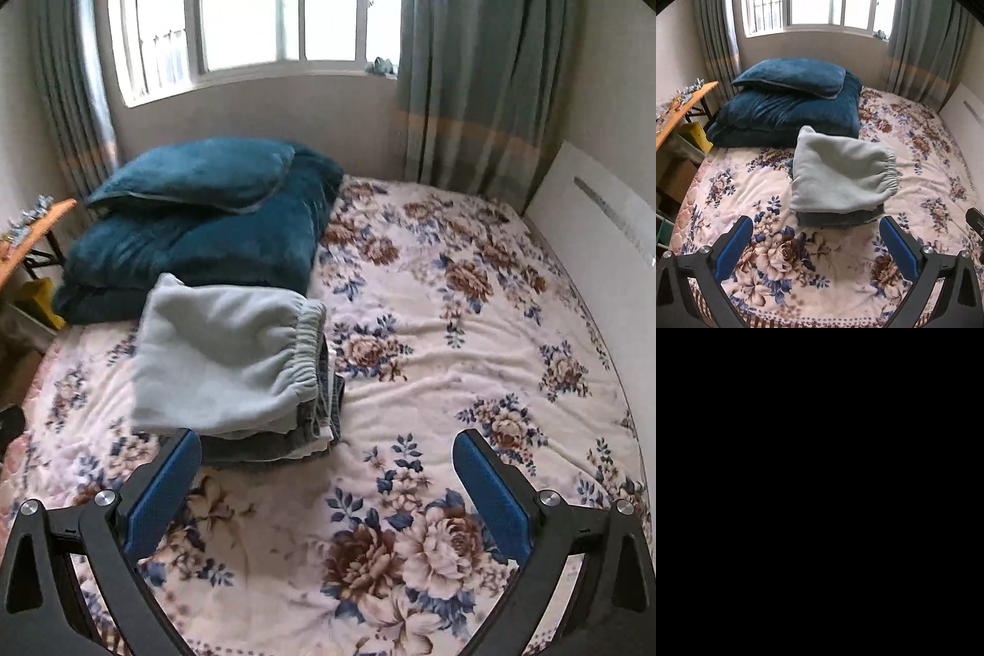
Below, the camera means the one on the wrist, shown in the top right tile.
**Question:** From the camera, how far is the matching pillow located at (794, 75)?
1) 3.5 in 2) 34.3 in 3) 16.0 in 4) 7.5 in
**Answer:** 2

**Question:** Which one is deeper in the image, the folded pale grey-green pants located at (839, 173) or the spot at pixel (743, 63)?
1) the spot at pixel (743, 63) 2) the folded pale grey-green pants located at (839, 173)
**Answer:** 1

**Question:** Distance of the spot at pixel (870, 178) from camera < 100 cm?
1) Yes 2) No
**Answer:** 1

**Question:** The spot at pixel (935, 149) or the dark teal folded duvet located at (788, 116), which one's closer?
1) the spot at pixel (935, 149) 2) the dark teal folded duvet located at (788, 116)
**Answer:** 2

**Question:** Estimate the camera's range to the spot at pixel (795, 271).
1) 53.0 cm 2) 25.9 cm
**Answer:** 1

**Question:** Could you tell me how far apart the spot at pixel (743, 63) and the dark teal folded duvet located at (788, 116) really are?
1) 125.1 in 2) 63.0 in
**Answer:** 2

